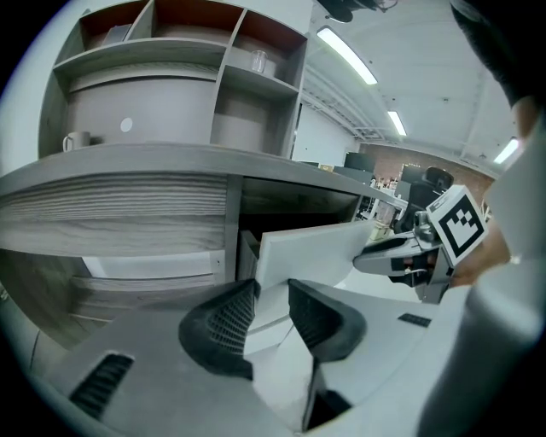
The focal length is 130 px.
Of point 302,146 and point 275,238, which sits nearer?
point 275,238

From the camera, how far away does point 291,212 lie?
168 mm

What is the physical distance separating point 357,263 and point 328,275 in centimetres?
5.7

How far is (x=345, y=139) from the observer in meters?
3.73

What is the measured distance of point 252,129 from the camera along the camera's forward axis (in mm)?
423

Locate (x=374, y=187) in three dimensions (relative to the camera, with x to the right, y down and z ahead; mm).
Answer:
(1658, -502, 1728)

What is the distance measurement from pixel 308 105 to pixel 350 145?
2.25m

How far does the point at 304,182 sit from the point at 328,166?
2.76m

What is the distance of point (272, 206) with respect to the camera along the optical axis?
14.3 cm

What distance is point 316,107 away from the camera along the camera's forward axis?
2.75 m

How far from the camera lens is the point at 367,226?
0.472 feet

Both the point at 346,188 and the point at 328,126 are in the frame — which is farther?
the point at 328,126

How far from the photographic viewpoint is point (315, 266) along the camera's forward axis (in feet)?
0.41

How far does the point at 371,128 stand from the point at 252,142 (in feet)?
15.35

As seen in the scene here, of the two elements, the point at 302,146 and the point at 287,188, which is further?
the point at 302,146

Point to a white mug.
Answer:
(78,141)

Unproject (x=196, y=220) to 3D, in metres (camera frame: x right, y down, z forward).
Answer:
(-0.059, 0.002, 0.092)

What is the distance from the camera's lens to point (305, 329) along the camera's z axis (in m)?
0.08
